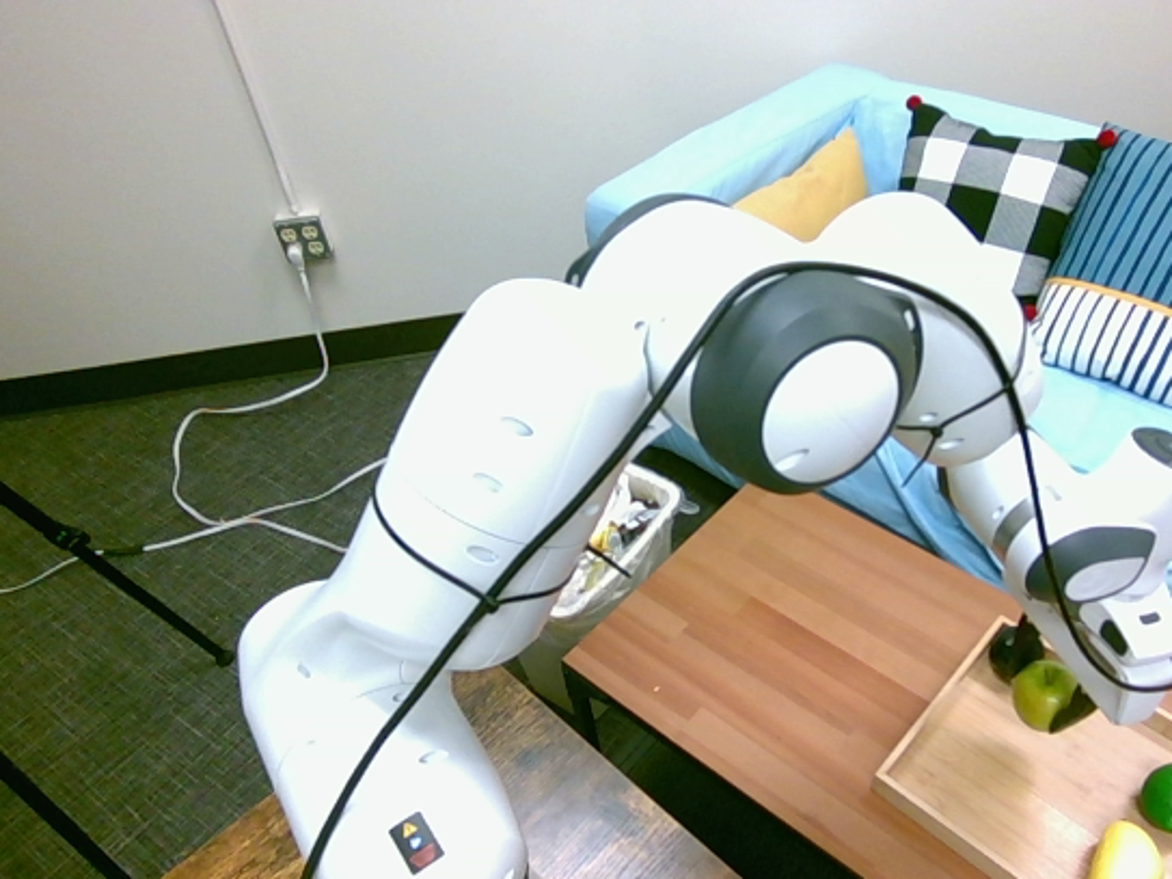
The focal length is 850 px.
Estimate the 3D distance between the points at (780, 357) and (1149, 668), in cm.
55.8
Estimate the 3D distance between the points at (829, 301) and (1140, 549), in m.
0.431
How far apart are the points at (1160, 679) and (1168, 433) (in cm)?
21.6
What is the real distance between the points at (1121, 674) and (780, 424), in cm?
54.4
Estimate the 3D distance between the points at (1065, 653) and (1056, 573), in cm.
20.3
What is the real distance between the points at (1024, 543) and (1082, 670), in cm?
20.9
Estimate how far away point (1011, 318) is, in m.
0.485
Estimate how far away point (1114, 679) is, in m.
0.772
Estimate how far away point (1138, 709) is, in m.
0.761
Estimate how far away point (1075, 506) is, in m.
0.671
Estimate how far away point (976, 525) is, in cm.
73.8
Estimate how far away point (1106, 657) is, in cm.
78.3
